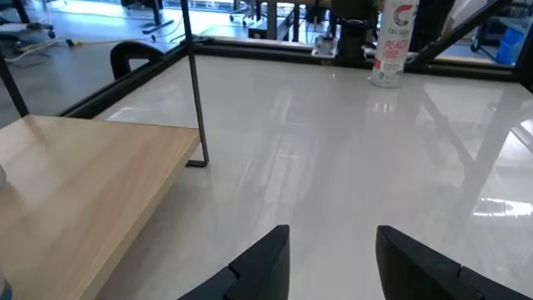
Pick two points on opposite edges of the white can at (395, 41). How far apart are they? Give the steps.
True size ≈ 5.5 cm
Endpoints: (379, 38), (408, 44)
Size in pixels = √((408 − 379)² + (44 − 38)²) = 30 px
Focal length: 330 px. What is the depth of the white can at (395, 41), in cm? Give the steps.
Depth = focal length × true size / size in pixels = 330 × 5.5 / 30 = 60.5 cm
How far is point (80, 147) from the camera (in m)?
0.300
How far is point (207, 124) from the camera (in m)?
0.465
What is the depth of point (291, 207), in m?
0.330
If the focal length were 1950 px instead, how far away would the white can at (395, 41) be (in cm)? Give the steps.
Depth = focal length × true size / size in pixels = 1950 × 5.5 / 30 = 357.5 cm
